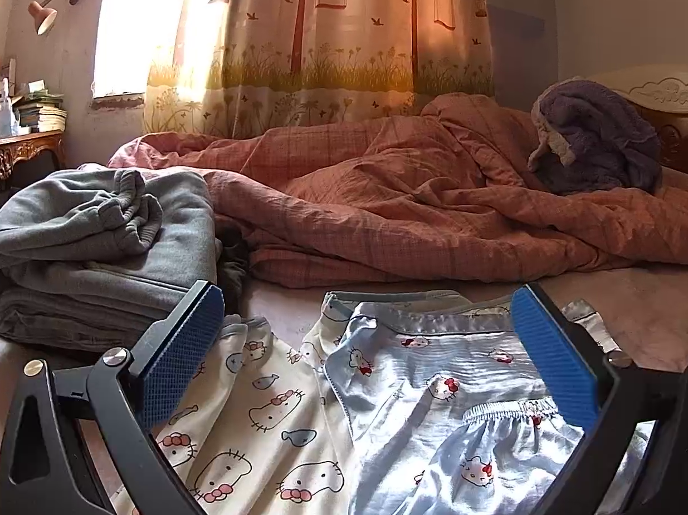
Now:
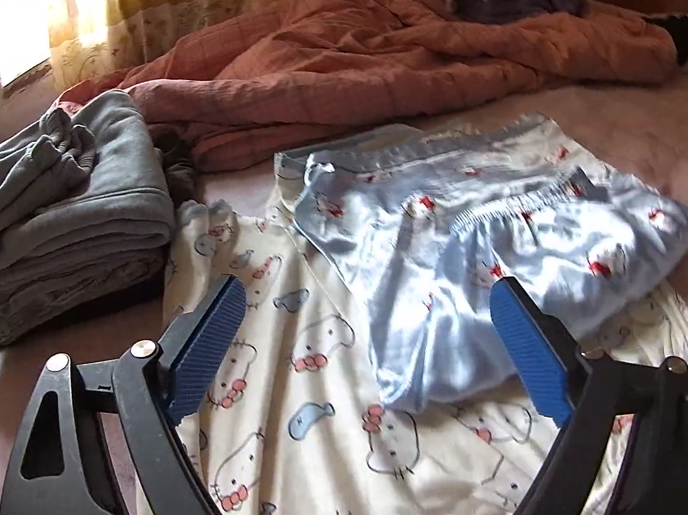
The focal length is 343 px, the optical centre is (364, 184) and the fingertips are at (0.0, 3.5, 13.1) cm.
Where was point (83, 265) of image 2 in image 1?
[116, 327]
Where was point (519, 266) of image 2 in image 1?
[508, 471]
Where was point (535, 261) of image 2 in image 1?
[525, 469]
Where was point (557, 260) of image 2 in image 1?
[545, 473]
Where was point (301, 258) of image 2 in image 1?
[319, 402]
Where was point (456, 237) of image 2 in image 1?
[465, 427]
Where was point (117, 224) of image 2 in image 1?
[161, 314]
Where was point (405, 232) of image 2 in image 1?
[422, 409]
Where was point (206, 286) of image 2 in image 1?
[226, 398]
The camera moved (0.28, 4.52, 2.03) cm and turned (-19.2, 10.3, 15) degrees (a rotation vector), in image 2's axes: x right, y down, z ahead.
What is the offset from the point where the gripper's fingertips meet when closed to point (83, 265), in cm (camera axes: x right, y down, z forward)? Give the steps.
Match in image 1: (116, 327)
Lens distortion: too large to triangulate
Depth by eye ≈ 20.9 cm
Right of the camera ≈ -23.6 cm
Down from the camera ≈ 6.7 cm
Offset = (right, down, depth) − fingertips = (-23.6, 6.7, 20.9) − (0.0, 3.5, 13.1) = (-23.6, 3.2, 7.8) cm
Between the fingers? no
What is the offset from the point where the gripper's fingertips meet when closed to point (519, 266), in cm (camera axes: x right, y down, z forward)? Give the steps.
Match in image 1: (508, 471)
Lens distortion: too large to triangulate
Depth by eye ≈ 18.7 cm
Right of the camera ≈ 9.3 cm
Down from the camera ≈ 4.9 cm
Offset = (right, down, depth) − fingertips = (9.3, 4.9, 18.7) − (0.0, 3.5, 13.1) = (9.3, 1.4, 5.6) cm
Between the fingers? no
